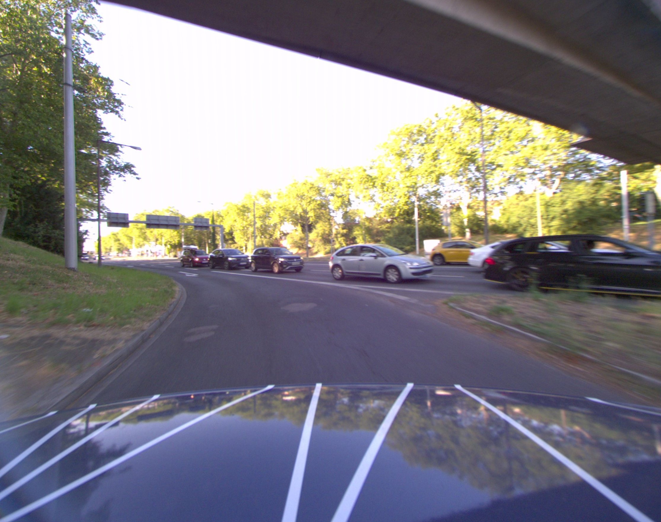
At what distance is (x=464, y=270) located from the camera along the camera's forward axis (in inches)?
548

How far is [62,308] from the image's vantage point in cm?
543

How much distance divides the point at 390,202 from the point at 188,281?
125 ft

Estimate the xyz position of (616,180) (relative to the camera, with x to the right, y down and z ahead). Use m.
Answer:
(36.27, -10.36, 35.55)

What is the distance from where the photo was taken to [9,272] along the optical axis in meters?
7.19

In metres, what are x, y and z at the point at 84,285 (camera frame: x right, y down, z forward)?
(-8.39, 0.81, 8.87)

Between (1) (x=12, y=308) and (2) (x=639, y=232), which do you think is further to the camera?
(2) (x=639, y=232)

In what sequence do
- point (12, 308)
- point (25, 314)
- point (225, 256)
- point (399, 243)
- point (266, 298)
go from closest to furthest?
point (12, 308)
point (25, 314)
point (266, 298)
point (225, 256)
point (399, 243)

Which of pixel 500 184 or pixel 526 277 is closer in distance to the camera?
pixel 526 277

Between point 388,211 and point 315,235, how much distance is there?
17.9 metres

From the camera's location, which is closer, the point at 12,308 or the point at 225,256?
the point at 12,308

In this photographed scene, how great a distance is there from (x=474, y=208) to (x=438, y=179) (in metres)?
11.2

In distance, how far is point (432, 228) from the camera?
49957 mm

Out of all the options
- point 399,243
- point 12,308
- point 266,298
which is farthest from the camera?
point 399,243

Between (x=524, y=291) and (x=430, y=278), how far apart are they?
278cm

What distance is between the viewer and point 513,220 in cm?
3861

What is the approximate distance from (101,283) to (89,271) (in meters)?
3.27

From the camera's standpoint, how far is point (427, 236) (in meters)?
49.3

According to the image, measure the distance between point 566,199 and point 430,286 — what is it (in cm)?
3693

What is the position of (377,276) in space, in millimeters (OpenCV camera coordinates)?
(1684, 561, 10022)

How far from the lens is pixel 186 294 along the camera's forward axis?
992cm

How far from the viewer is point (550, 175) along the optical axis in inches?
1436

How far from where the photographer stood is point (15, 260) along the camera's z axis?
8.42m
